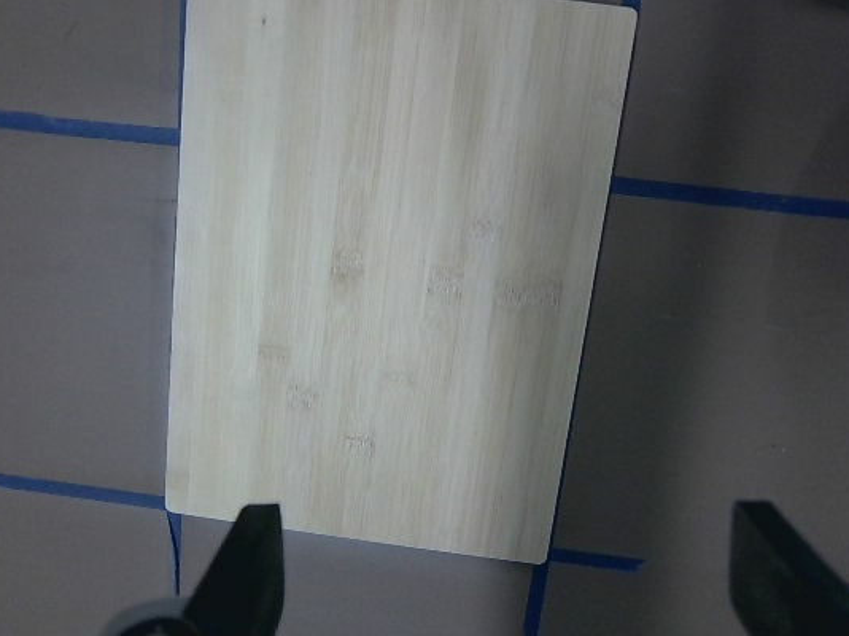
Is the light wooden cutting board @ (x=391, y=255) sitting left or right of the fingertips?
left
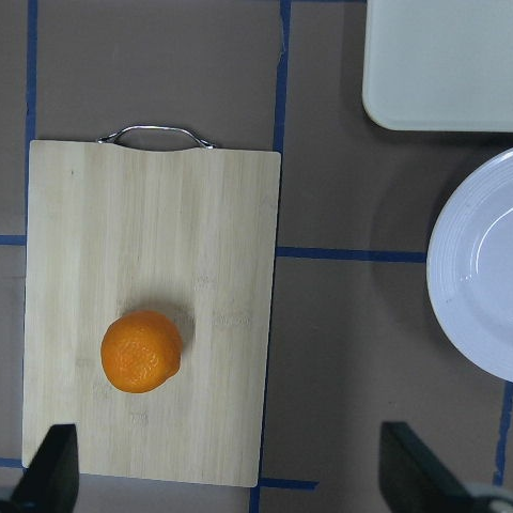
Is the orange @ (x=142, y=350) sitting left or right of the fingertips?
left
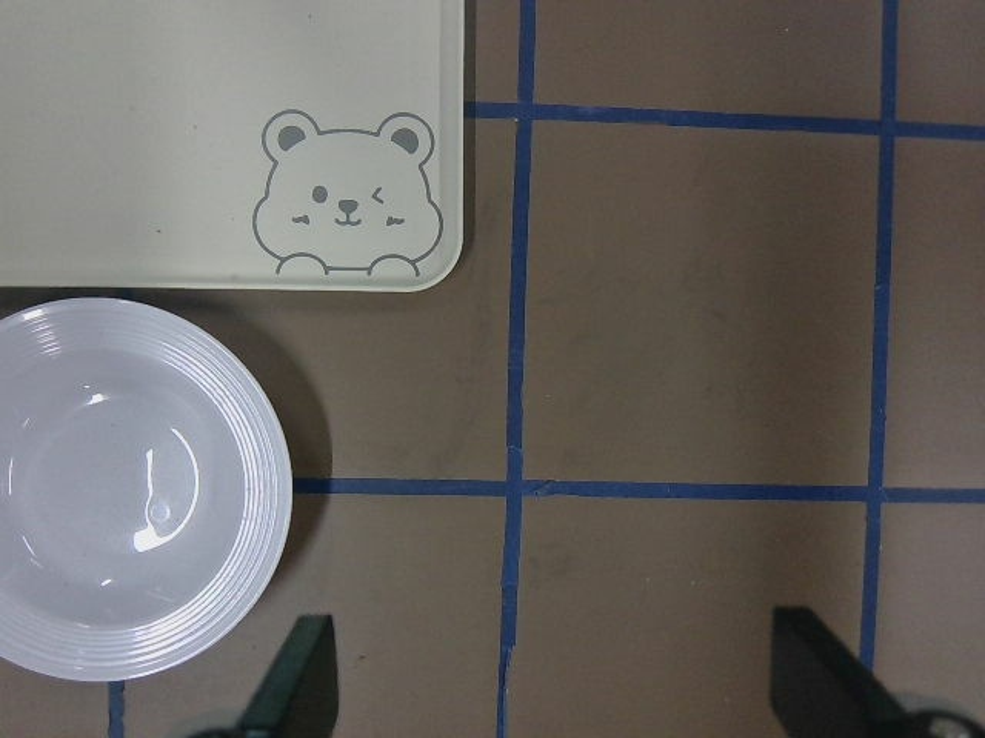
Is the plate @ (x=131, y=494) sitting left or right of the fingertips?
left
